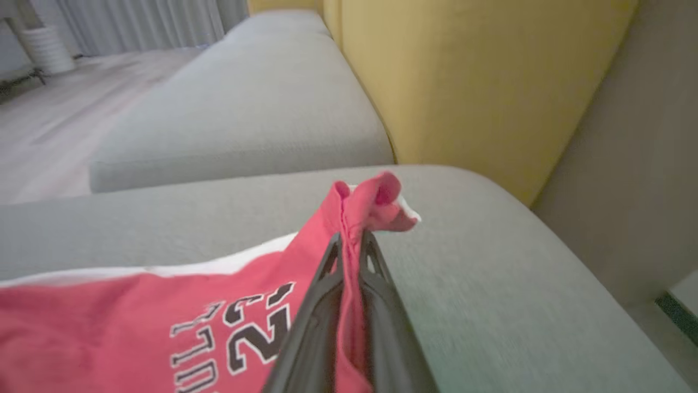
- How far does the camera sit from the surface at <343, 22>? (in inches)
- 48.8 in
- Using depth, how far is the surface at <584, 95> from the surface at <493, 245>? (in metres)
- 0.357 m
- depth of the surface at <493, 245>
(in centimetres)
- 25.6 cm
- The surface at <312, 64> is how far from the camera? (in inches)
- 32.1 in
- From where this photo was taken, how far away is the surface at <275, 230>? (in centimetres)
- 25.9 cm
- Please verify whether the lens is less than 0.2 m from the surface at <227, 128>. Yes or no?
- no
